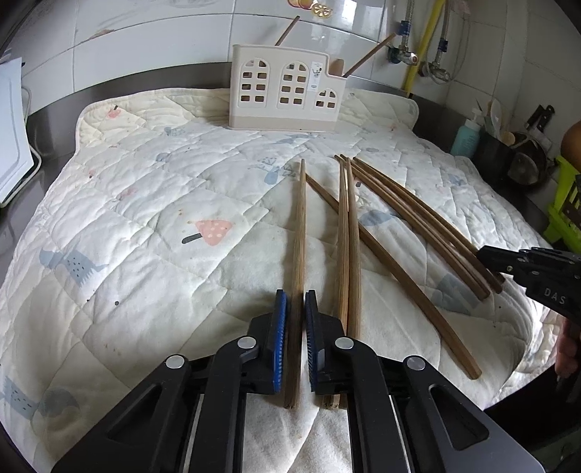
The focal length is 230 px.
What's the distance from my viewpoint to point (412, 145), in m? 0.434 m.
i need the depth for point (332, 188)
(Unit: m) 0.227 m.
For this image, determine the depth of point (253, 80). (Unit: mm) 294 mm.
